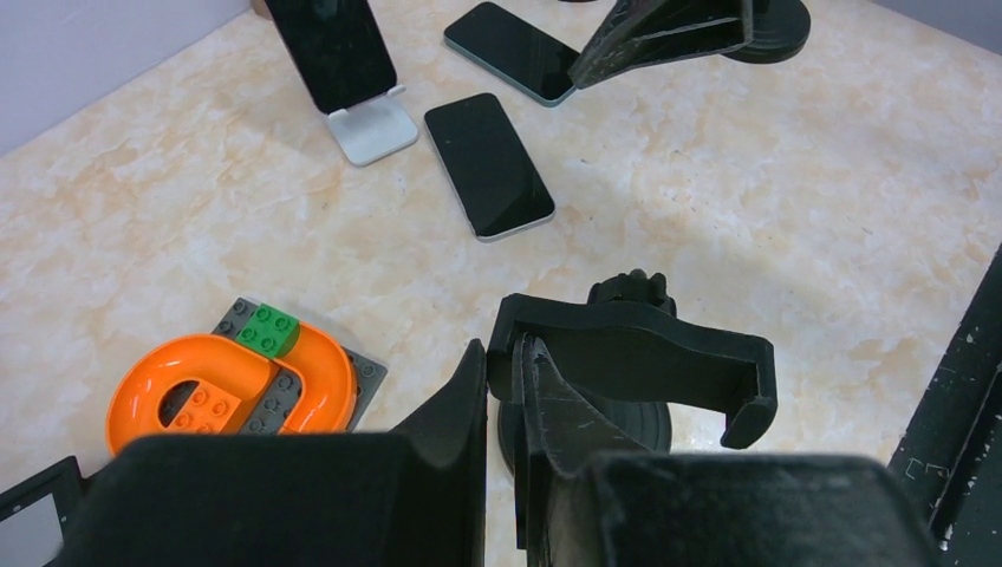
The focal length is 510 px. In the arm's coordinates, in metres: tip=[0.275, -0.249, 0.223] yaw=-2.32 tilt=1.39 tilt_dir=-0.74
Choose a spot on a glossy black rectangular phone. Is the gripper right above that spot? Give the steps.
Glossy black rectangular phone: pixel (329, 28)
Going straight down, the gripper lands at: (509, 349)
Gap right in the image ≈ -0.141 m
Gap up in the image ≈ 0.301 m
Image right, in the arm's axes = (cos(yaw), sin(yaw)) = (cos(-2.32), sin(-2.32)) = (-0.681, -0.732)
Image up, in the arm's axes = (-sin(yaw), cos(yaw)) = (0.732, -0.681)
Move = gap right * image right + gap up * image up = -0.141 * (-0.681, -0.732) + 0.301 * (0.732, -0.681) = (0.316, -0.102) m
New position = tip + move = (0.275, -0.249) + (0.316, -0.102) = (0.591, -0.351) m
Distance to move = sqrt(0.316^2 + (-0.102)^2) = 0.332 m
Lined up (within 0.02 m)? 0.332 >= 0.02, so no
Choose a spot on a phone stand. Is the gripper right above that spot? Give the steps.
Phone stand: pixel (373, 129)
Going straight down, the gripper lands at: (509, 349)
Gap right in the image ≈ -0.127 m
Gap up in the image ≈ 0.288 m
Image right, in the arm's axes = (cos(yaw), sin(yaw)) = (cos(-2.32), sin(-2.32)) = (-0.681, -0.732)
Image up, in the arm's axes = (-sin(yaw), cos(yaw)) = (0.732, -0.681)
Move = gap right * image right + gap up * image up = -0.127 * (-0.681, -0.732) + 0.288 * (0.732, -0.681) = (0.297, -0.103) m
New position = tip + move = (0.275, -0.249) + (0.297, -0.103) = (0.572, -0.352) m
Distance to move = sqrt(0.297^2 + (-0.103)^2) = 0.314 m
Lined up (within 0.02 m)? 0.314 >= 0.02, so no
